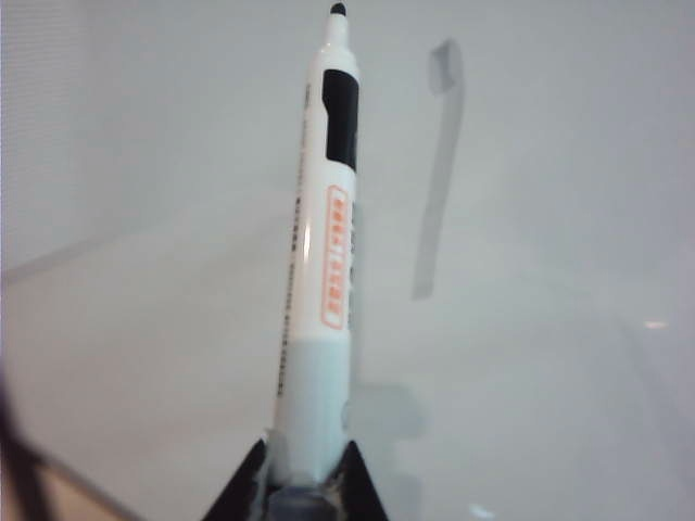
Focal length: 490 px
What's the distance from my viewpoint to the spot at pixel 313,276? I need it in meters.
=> The camera sees the spot at pixel 313,276 at a depth of 0.112m.
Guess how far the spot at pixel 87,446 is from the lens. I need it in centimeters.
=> The spot at pixel 87,446 lies at roughly 51.0cm from the camera.
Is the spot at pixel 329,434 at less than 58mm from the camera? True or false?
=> false
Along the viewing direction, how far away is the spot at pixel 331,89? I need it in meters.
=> The depth of the spot at pixel 331,89 is 0.134m.
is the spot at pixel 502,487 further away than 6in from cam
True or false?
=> true
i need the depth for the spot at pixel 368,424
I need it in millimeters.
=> In this image, the depth of the spot at pixel 368,424 is roughly 322mm.
